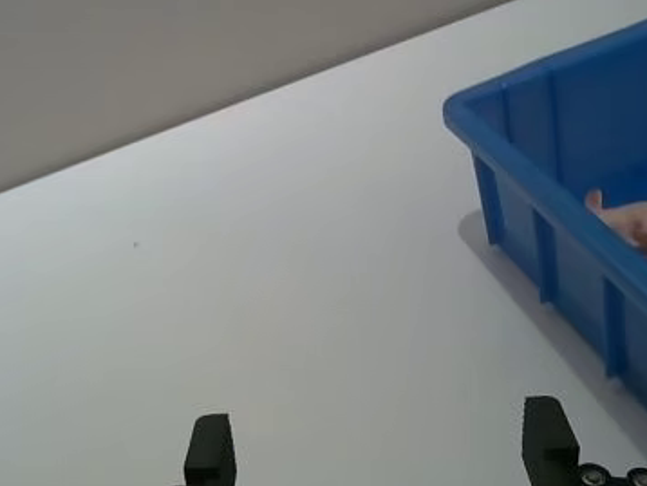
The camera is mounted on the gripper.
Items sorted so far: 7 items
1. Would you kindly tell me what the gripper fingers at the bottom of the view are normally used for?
Grasping and holding objects
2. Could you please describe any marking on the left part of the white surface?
A tiny dark speck
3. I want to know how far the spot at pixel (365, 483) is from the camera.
24.5 centimeters
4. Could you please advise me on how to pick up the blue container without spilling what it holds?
Hold it by the rim on opposite sides and keep it level as you lift.
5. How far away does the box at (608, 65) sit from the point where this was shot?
30.4 centimeters
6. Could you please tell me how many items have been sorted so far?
So far, 7 items have been sorted.
